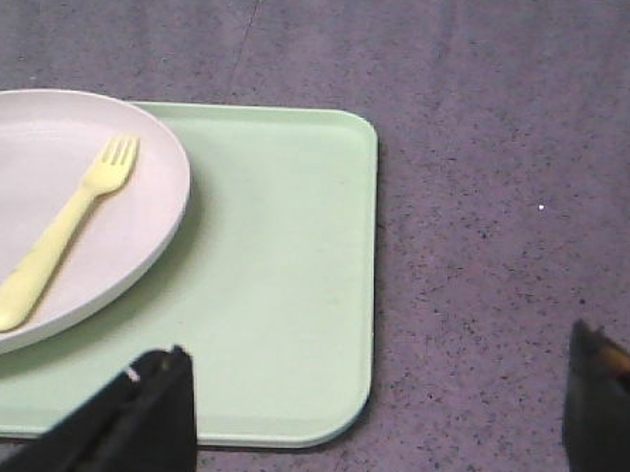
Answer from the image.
[request] For my depth test, please say which of the spot at (163,309) and the spot at (145,112) is the farther object.
[reply] The spot at (145,112) lies farther out.
[request] What's the range from the camera to the spot at (221,46)?
[reply] Roughly 23.7 in from the viewpoint.
[request] What is the distance between the camera and the spot at (7,438)?
[reply] 13.2 in from the camera.
[request] Give me the depth of the spot at (122,284).
[reply] Its depth is about 14.4 in.
[request] What distance is the spot at (409,230) from the camera at?
[reply] 16.8 in from the camera.
[request] Estimate depth: the spot at (593,257).
[reply] Looks like 16.0 in.
